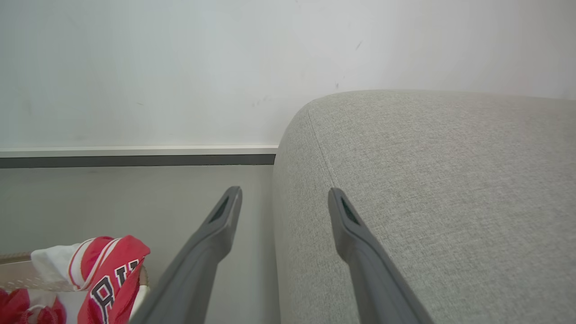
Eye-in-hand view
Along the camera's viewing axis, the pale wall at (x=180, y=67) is 47.7 cm out.
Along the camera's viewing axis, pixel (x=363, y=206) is 16.9 cm out.
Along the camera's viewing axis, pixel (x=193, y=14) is 41.4 cm out.
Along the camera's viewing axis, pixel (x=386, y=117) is 23.8 cm out.
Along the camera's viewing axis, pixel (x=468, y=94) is 28.5 cm out.
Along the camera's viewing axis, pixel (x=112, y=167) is 62.5 cm out.
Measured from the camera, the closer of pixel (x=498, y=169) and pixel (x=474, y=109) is pixel (x=498, y=169).
